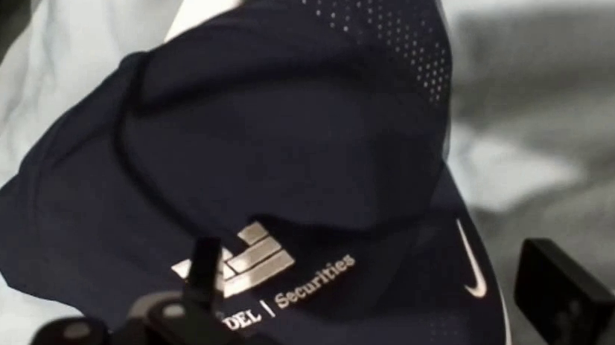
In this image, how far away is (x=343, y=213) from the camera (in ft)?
0.668

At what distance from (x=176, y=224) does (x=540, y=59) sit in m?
0.154

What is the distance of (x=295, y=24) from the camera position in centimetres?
20.2

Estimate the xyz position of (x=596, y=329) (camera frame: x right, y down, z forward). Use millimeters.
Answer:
(66, 36, 128)

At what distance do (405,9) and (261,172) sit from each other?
3.20 inches

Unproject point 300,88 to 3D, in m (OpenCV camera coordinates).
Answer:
(-0.003, -0.030, 0.202)

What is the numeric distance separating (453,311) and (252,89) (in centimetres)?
11.3

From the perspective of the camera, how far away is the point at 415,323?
206 mm

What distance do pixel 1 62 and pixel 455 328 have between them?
261mm

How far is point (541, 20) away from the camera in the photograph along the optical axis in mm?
222

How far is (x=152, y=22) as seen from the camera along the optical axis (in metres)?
0.264

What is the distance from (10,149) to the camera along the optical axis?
0.943ft

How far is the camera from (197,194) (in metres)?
0.201

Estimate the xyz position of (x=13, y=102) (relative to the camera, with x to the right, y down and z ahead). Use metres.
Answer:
(-0.158, -0.038, 0.286)

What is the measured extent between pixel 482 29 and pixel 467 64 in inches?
0.57

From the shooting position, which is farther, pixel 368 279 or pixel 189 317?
pixel 368 279

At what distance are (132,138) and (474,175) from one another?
13.7cm

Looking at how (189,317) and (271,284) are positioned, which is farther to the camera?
(271,284)

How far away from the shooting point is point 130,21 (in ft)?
0.875

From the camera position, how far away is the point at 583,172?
0.218 metres

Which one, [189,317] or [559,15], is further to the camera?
[559,15]
